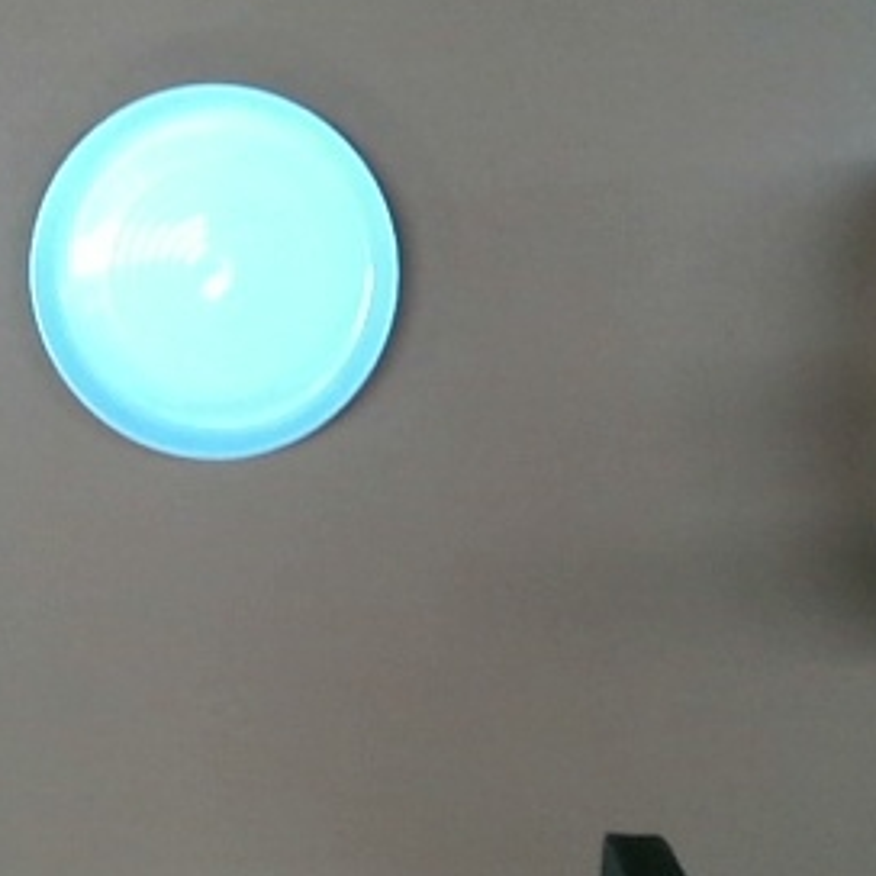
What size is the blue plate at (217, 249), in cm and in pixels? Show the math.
Actual size: about 18.7 cm
Opposite edges: (214, 85), (214, 458)
Apparent size = 458 - 85 = 373 px
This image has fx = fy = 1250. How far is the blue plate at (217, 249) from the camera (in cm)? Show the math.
Distance from the camera = focal length * actual size / apparent size = 1250 * 18.7 / 373 = 62.7 cm
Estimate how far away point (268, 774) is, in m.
0.67
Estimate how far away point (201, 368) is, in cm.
63.9
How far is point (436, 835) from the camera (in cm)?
66.6
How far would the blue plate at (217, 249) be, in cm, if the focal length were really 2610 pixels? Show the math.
Distance from the camera = focal length * actual size / apparent size = 2610 * 18.7 / 373 = 130.8 cm
